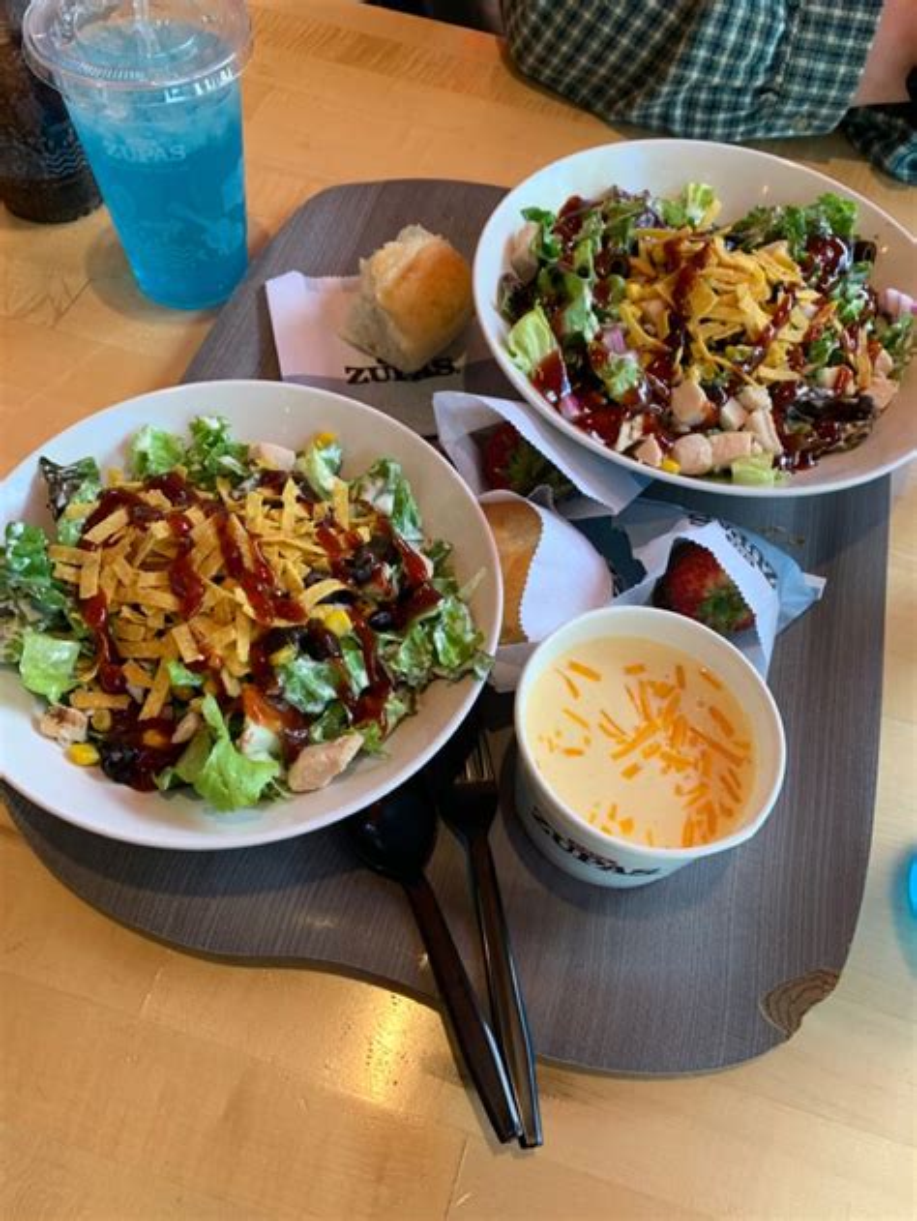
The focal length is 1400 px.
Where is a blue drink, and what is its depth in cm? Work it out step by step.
Location: (173, 190)
Edge pixels: (142, 93), (207, 304)
Size in the image = √((207 - 142)² + (304 - 93)²) = 221 px
Physical size ≈ 10.4 cm
Depth = focal length × physical size / size in the image = 1400 × 10.4 / 221 = 65.9 cm
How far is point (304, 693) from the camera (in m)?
0.522
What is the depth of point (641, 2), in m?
0.805
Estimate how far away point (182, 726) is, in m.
0.513
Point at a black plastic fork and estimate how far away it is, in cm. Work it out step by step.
Location: (494, 929)
Edge pixels: (474, 744), (532, 1146)
Size in the image = √((532 - 474)² + (1146 - 744)²) = 406 px
Physical size ≈ 15.0 cm
Depth = focal length × physical size / size in the image = 1400 × 15.0 / 406 = 51.7 cm
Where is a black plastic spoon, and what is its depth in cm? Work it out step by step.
Location: (405, 862)
Edge pixels: (382, 800), (513, 1136)
Size in the image = √((513 - 382)² + (1136 - 800)²) = 361 px
Physical size ≈ 13.5 cm
Depth = focal length × physical size / size in the image = 1400 × 13.5 / 361 = 52.4 cm
